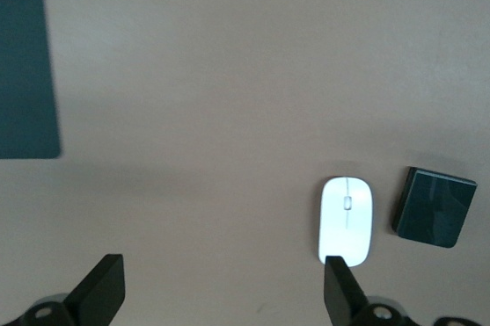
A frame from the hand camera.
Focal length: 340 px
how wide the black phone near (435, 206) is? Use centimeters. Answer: 7.8 cm
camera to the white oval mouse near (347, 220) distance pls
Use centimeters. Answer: 38.1 cm
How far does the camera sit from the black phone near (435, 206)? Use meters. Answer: 0.389 m
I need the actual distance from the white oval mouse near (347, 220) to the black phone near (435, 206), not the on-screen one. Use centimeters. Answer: 10.4 cm
